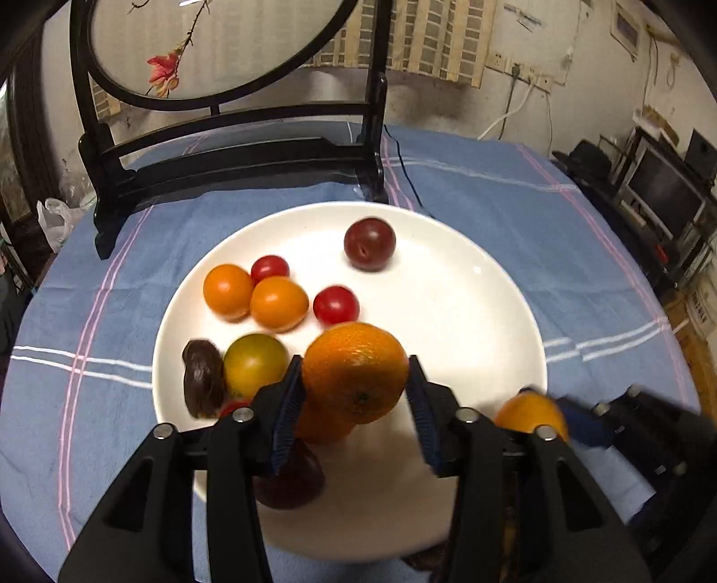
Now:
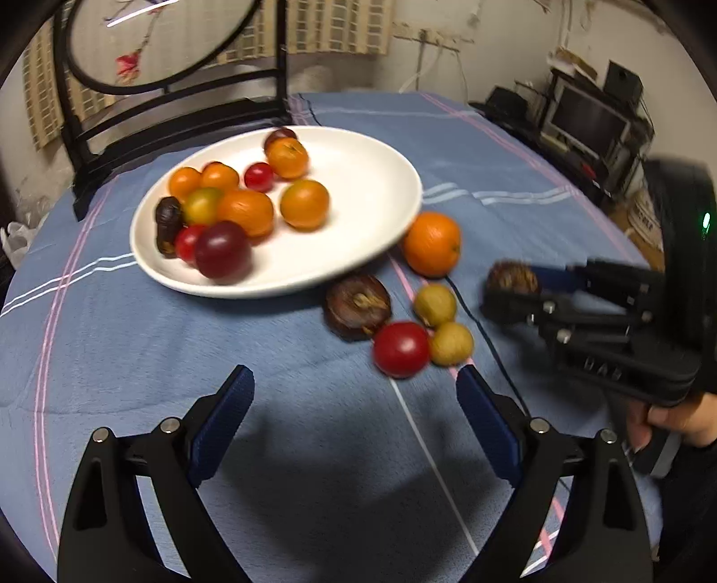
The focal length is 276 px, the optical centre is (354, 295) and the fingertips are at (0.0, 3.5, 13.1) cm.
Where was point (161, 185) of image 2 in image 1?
[198, 276]
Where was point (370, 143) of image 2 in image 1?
[483, 263]
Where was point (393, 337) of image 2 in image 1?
out of view
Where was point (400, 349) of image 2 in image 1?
out of view
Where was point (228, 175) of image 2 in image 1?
[291, 299]
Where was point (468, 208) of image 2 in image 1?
[571, 376]
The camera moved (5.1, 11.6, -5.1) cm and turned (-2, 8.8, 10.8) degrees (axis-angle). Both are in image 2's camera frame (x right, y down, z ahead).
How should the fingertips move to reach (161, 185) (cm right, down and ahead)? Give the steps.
Match in image 1: (198, 276)
Lens distortion: too large to triangulate
Estimated depth ≈ 21.0 cm
Right of the camera ≈ -19.3 cm
Down from the camera ≈ -11.0 cm
Offset = (right, down, depth) − fingertips = (-19.3, -11.0, 21.0) − (0.0, 3.5, 13.1) = (-19.3, -14.5, 7.9) cm
If I closed now, would that point be between the fingertips? no
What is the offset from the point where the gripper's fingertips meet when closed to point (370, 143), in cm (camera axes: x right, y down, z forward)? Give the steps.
Match in image 1: (483, 263)
Lens distortion: too large to triangulate
Estimated depth ≈ 26.4 cm
Right of the camera ≈ 1.7 cm
Down from the camera ≈ -16.3 cm
Offset = (right, down, depth) − fingertips = (1.7, -16.3, 26.4) − (0.0, 3.5, 13.1) = (1.7, -19.8, 13.3) cm
If I closed now, would that point be between the fingertips? no
